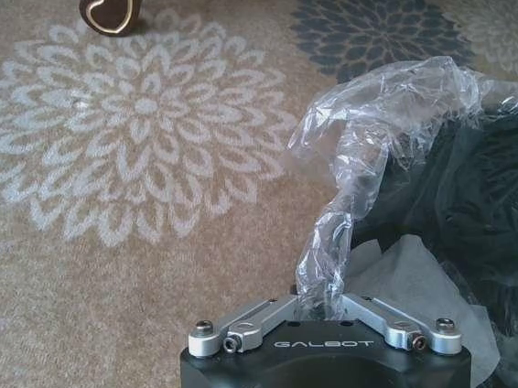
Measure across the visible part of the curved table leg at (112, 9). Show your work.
Real span: about 8.9 cm
Opposite edges: (80, 9), (138, 9)
Span in the image = 138 - 80 = 58 px
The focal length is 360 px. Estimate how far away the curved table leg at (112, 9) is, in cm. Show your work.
Depth = focal length * real span / span in the image = 360 * 8.9 / 58 = 55.2 cm
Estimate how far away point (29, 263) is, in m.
0.408
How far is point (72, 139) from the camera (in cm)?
48.8
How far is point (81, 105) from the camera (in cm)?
51.4
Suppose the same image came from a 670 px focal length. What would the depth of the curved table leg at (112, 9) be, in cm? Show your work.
Depth = focal length * real span / span in the image = 670 * 8.9 / 58 = 102.8 cm
